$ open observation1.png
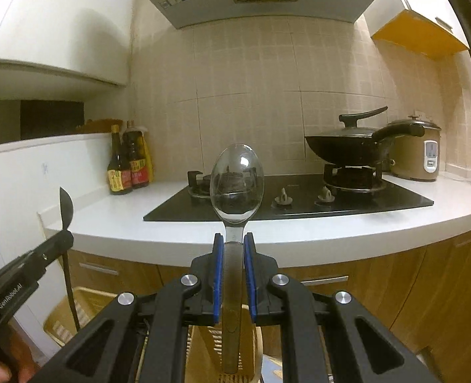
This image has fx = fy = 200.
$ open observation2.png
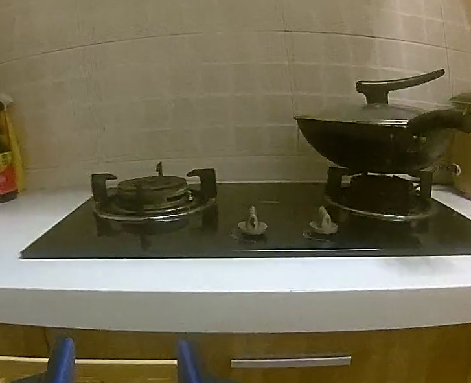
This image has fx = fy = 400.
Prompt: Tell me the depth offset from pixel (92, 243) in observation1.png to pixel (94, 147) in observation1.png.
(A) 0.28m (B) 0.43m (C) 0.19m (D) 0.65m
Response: A

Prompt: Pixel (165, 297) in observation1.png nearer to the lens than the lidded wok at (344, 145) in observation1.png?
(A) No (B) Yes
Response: B

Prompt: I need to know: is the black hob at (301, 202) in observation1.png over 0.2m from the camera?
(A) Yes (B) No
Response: A

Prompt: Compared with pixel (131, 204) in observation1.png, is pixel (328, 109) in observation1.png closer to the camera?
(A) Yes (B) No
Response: B

